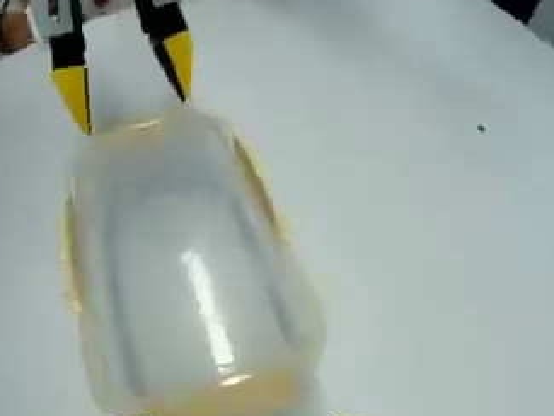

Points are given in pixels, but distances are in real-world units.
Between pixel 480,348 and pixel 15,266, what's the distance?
36.5 centimetres.
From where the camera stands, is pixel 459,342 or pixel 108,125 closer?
Pixel 459,342.
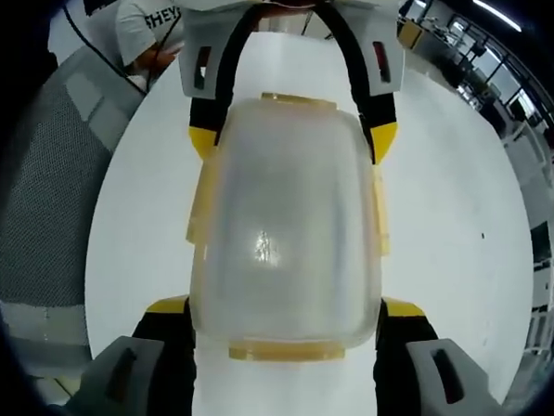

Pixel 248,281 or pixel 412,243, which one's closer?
Pixel 248,281.
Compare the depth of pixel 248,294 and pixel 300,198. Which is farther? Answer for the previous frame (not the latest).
Pixel 300,198.
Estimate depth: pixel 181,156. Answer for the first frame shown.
31.2 centimetres.
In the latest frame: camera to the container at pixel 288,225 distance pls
12.4 centimetres.
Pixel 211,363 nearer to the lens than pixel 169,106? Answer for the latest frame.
Yes.
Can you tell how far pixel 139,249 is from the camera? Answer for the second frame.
16.1 centimetres.
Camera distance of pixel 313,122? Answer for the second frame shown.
13.5 centimetres.
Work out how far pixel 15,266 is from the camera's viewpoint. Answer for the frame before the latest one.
23.6 centimetres.
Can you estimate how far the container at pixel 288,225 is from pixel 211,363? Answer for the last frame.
14.7 centimetres.
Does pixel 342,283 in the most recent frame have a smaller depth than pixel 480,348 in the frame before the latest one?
Yes.
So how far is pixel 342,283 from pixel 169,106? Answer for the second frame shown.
30.5 centimetres.
